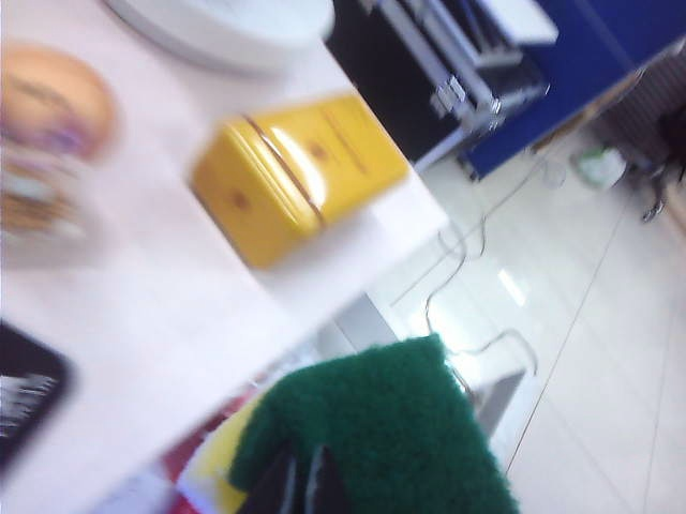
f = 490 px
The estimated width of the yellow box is 7.8 centimetres.
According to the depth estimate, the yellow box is 27.8 centimetres from the camera.
